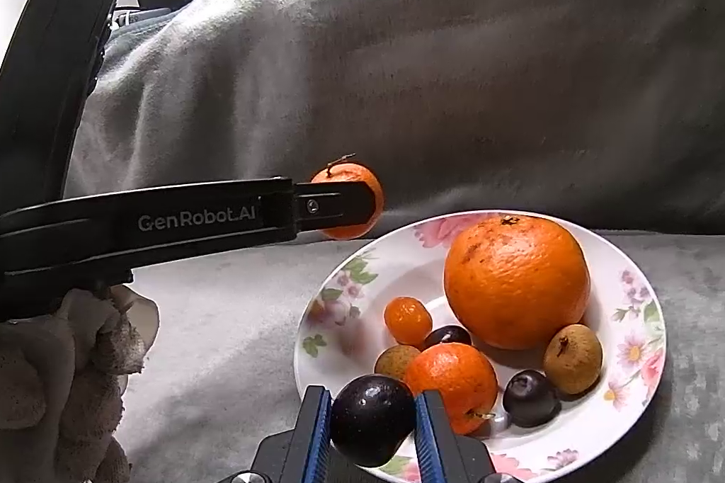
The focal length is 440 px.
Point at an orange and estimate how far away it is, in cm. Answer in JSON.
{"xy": [515, 273], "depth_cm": 17.8}
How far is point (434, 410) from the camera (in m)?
0.109
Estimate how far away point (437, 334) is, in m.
0.211
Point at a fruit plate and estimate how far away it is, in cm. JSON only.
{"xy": [343, 333], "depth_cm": 22.6}
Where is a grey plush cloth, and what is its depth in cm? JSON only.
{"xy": [598, 84], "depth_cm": 21.3}
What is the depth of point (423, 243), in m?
0.263
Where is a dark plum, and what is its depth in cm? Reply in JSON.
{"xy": [374, 411], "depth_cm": 11.5}
